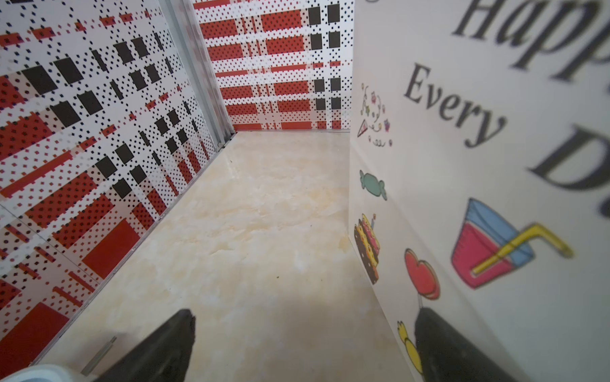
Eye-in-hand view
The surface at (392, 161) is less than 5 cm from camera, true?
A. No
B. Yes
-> A.
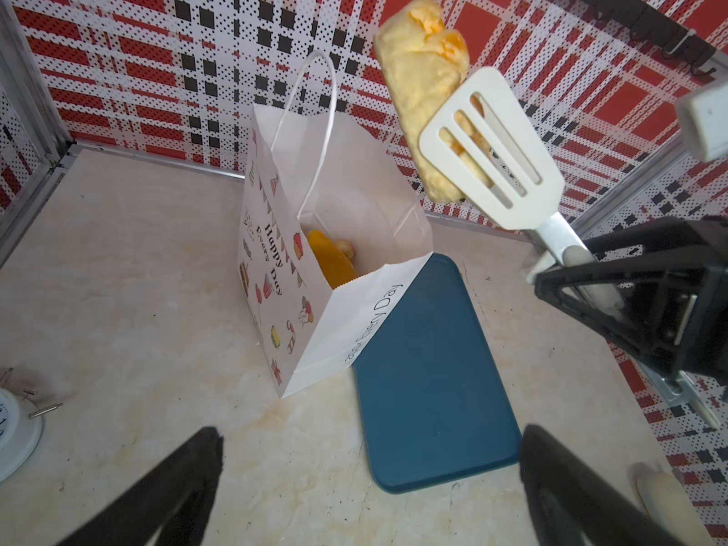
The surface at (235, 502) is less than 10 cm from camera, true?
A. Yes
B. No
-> B.
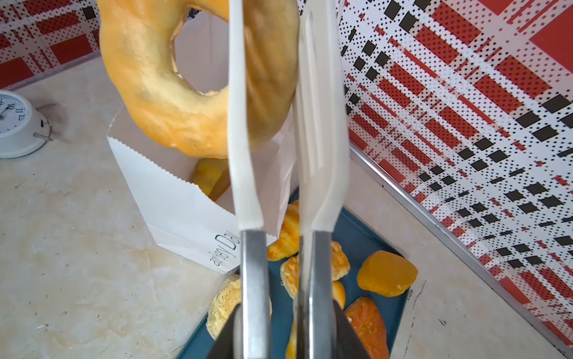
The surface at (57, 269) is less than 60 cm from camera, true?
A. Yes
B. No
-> A.
